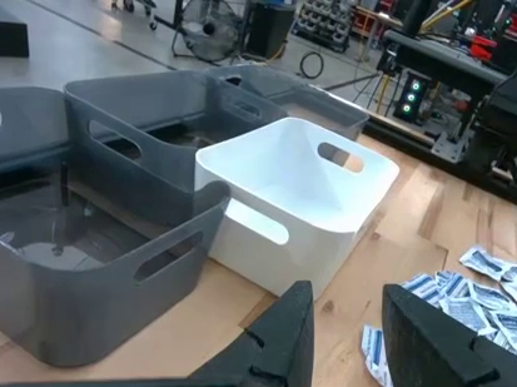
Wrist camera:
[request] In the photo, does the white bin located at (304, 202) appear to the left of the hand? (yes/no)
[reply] yes
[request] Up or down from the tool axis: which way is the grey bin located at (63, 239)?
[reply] Shift down.
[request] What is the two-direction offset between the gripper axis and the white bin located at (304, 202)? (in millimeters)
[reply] Shift 24 mm left and 82 mm down.
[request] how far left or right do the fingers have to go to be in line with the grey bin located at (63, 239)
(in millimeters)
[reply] 226 mm left, more or less.
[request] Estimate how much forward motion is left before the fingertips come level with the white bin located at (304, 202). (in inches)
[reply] Roughly 14.2 in.
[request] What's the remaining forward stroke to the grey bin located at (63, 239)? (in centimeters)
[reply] Something like 22.1 cm.
